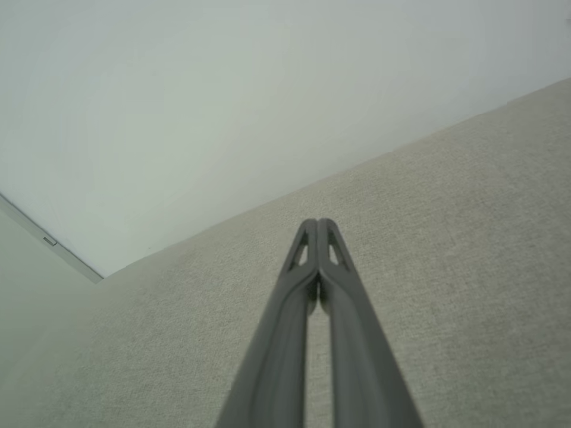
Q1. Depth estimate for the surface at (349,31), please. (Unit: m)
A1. I'd say 0.508 meters.

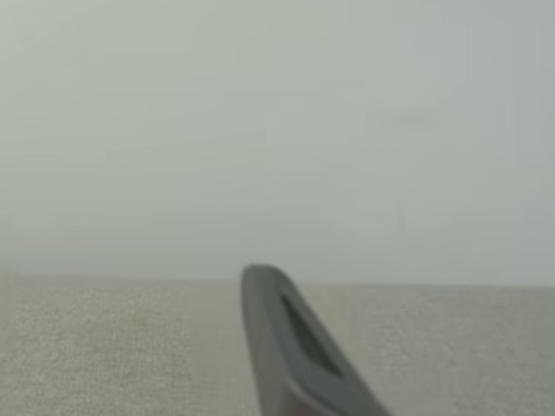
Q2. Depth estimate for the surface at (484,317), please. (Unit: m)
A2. I'd say 0.467 meters.

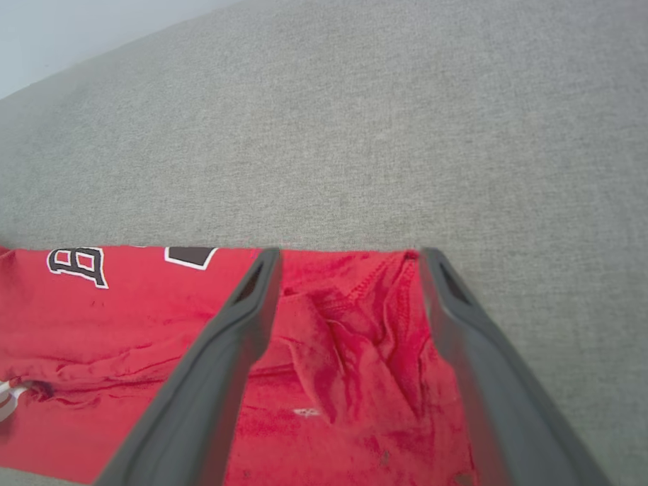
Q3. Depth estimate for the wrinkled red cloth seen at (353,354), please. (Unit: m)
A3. I'd say 0.167 meters.

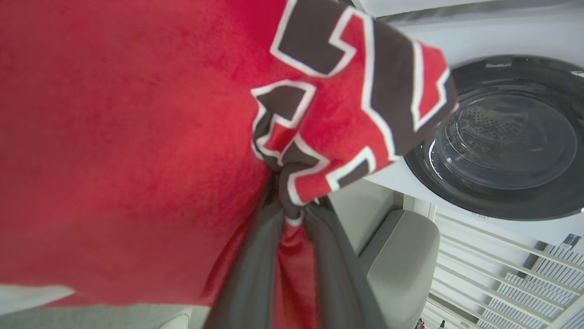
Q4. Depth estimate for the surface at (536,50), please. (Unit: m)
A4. I'd say 0.340 meters.

